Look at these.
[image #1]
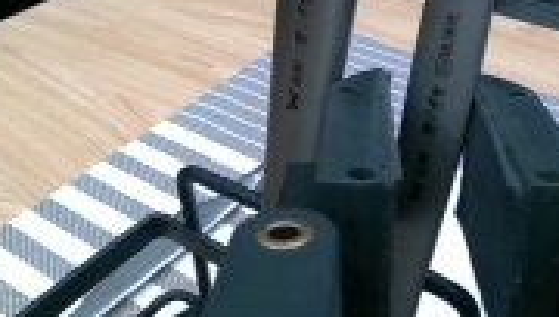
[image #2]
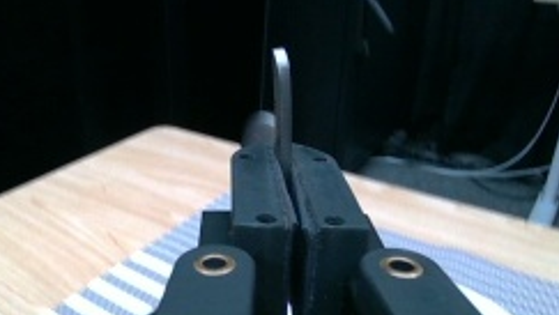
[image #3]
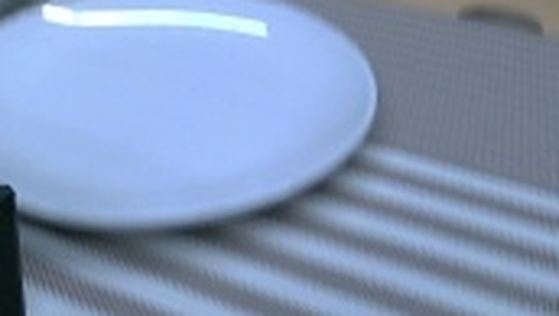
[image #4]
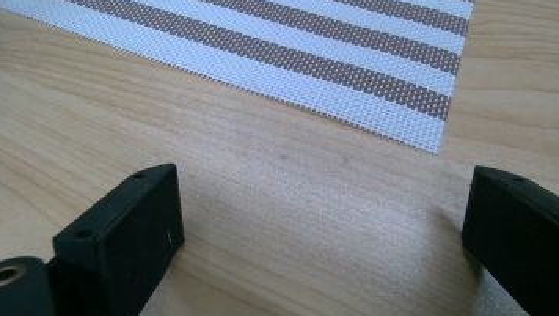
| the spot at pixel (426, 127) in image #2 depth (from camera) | 216.9 centimetres. |
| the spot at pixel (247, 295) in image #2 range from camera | 6.3 centimetres. |
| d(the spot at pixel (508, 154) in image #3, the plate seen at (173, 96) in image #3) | 15.6 centimetres. |
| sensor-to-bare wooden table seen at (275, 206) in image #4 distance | 10.6 centimetres. |
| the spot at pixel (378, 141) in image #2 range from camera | 202.0 centimetres. |
